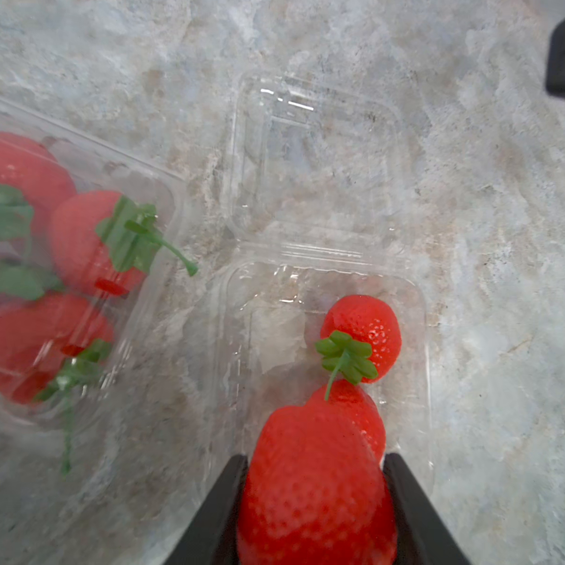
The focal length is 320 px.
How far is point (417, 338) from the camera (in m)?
0.19
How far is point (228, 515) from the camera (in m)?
0.07
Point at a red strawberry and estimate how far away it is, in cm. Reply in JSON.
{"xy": [317, 511], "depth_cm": 7.1}
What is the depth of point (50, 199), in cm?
11.6
